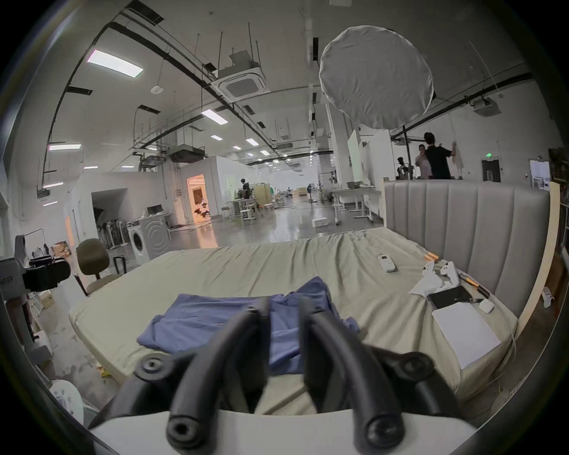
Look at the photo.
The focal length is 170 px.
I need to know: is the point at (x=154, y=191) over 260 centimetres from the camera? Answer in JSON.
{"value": true}

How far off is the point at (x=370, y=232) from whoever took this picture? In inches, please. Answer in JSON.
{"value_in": 43.4}

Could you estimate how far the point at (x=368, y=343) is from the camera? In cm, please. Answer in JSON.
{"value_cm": 30.7}

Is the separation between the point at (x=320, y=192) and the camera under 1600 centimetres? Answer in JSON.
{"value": true}

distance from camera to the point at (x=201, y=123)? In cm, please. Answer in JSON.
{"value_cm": 602.0}

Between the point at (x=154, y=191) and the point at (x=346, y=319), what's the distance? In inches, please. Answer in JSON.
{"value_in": 336.3}

